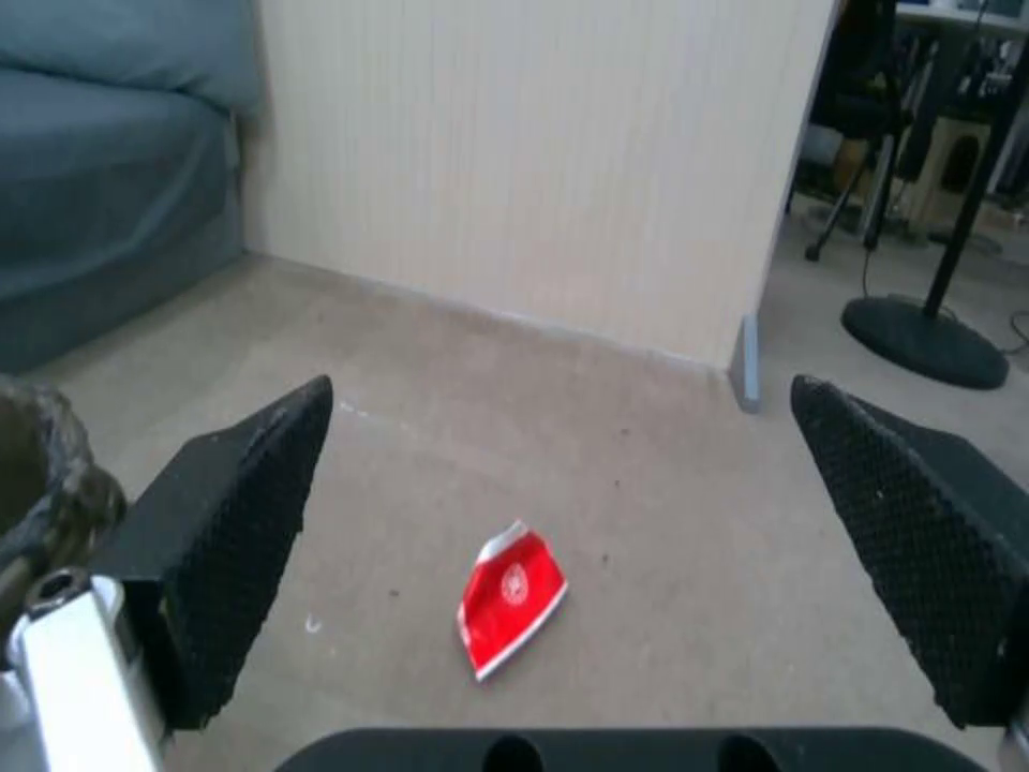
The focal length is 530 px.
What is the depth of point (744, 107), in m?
0.999
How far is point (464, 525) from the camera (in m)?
0.733
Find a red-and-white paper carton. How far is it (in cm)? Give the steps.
Pixel: (516, 585)
Endpoints: (460, 637), (549, 549)
Size in the image = sqrt((549 - 460)**2 + (637 - 549)**2) = 125 px
True size ~ 14.7 cm
Distance from the camera = focal length * true size / size in the image = 530 * 14.7 / 125 = 62.3 cm
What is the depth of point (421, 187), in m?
1.213
